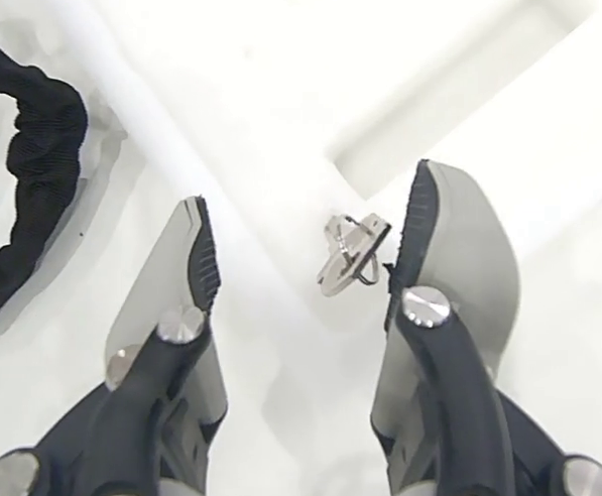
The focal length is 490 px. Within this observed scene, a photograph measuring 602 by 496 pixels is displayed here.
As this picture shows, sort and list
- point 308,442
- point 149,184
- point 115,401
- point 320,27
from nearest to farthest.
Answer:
point 115,401, point 320,27, point 308,442, point 149,184

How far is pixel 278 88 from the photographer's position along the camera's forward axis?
0.172 meters

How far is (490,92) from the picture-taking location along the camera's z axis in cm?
16.4

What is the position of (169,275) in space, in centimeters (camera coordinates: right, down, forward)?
(-2.7, 0.6, 10.0)

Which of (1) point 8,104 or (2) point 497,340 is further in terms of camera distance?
(1) point 8,104

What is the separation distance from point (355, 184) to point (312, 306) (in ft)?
0.157

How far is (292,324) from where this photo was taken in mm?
165

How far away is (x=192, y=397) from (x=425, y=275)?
1.81 inches

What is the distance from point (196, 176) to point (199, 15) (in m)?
0.065

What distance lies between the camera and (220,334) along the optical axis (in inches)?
8.43

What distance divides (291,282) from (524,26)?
123 millimetres

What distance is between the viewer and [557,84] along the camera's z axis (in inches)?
5.82

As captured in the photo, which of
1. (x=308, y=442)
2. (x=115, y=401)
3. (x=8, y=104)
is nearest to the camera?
(x=115, y=401)

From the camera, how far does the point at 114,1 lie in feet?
0.623

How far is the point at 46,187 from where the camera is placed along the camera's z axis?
0.726ft

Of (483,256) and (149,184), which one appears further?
(149,184)

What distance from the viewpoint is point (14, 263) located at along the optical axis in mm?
226

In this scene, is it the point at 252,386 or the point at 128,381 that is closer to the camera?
the point at 128,381

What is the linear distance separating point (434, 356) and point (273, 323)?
94mm

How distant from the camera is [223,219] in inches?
6.71

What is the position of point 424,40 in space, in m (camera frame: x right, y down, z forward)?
(0.041, -0.071, 0.159)

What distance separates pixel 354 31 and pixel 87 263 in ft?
0.535

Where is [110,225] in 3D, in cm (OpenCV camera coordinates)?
(-9.2, -1.0, 23.2)
